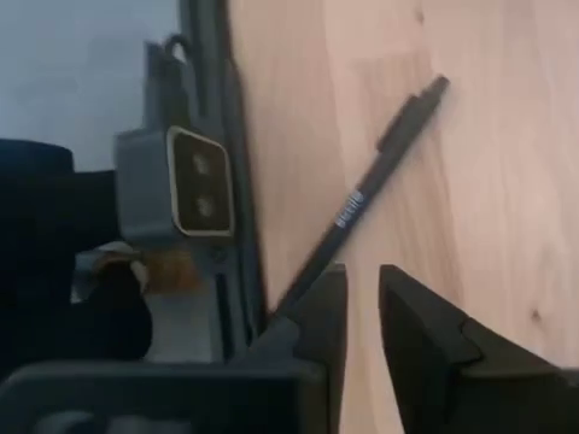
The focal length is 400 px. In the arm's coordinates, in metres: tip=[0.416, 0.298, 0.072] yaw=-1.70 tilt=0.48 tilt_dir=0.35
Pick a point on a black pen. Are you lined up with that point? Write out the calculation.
Black pen: at (407, 125)
Spot straight below the gripper: (385, 264)
Offset right in the picture: about 0.011 m
Offset up in the picture: about 0.063 m
Picture right, in the arm's axes = (cos(yaw), sin(yaw)) = (cos(-1.70), sin(-1.70)) = (-0.129, -0.992)
Picture up, in the arm's axes = (-sin(yaw), cos(yaw)) = (0.992, -0.129)
Move = offset right * picture right + offset up * picture up = 0.011 * (-0.129, -0.992) + 0.063 * (0.992, -0.129) = (0.061, -0.019) m
Goal = tip + move = (0.416, 0.298) + (0.061, -0.019) = (0.477, 0.279) m
Distance to move = sqrt(0.061^2 + (-0.019)^2) = 0.064 m
Lined up (within 0.02 m)? 0.064 >= 0.02, so no
